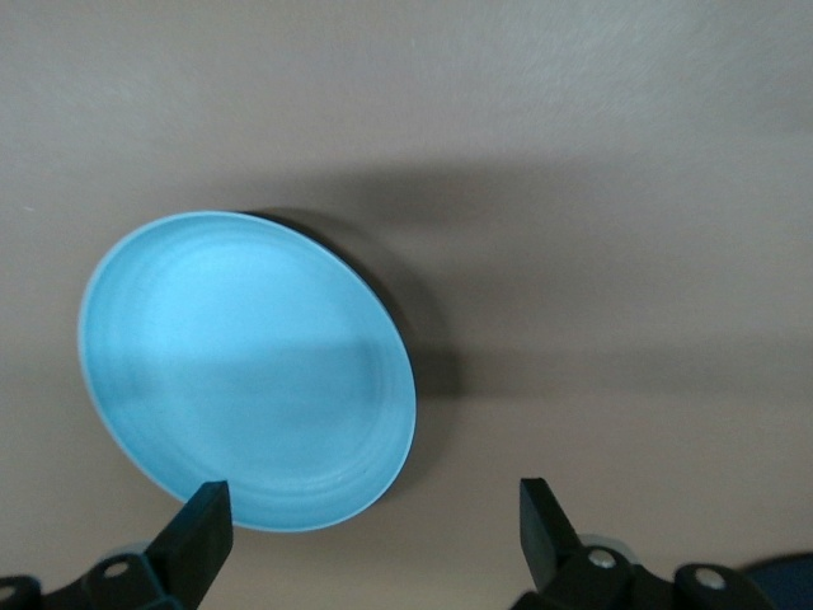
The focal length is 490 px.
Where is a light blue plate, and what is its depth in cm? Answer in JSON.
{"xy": [248, 369], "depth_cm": 29.4}
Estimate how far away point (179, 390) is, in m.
0.308
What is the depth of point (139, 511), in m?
0.355
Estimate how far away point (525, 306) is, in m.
0.250
